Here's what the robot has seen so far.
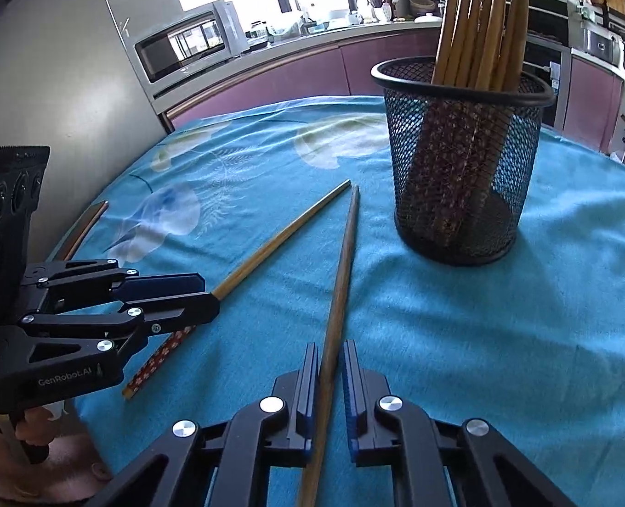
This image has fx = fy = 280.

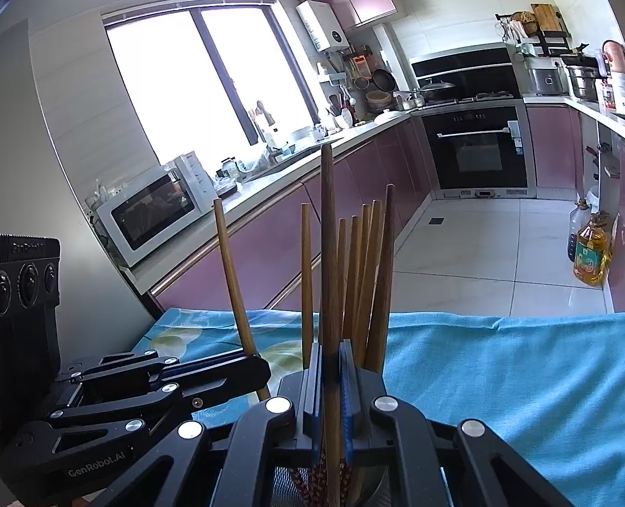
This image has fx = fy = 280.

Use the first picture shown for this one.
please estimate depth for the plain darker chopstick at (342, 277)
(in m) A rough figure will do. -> roughly 0.16 meters
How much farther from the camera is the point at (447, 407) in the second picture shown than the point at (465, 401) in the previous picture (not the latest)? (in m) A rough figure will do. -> 0.11 meters
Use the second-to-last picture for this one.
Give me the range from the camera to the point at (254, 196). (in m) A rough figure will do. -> roughly 0.24 meters
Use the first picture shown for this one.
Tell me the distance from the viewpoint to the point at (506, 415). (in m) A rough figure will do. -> roughly 0.08 meters
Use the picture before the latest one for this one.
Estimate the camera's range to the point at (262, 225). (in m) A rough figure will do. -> roughly 0.21 meters
